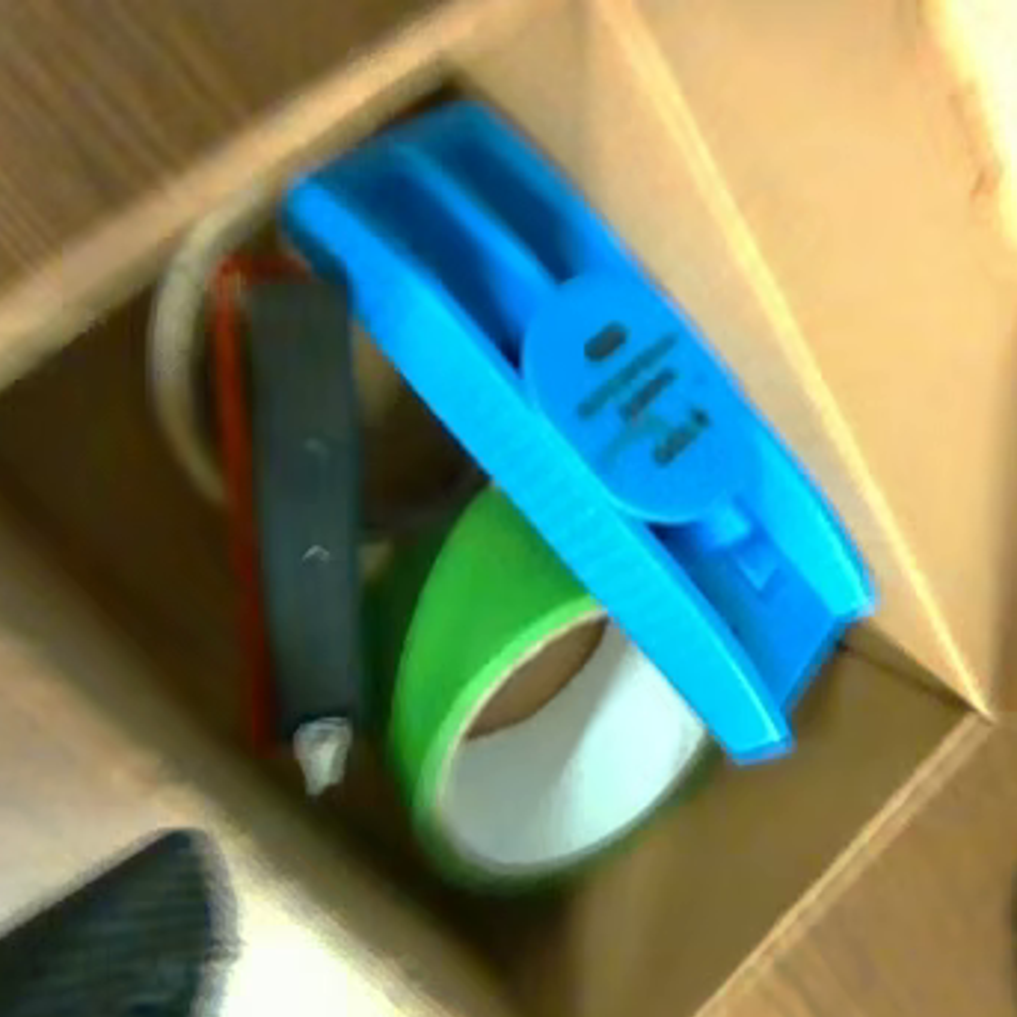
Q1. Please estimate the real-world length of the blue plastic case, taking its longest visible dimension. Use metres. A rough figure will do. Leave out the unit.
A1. 0.15

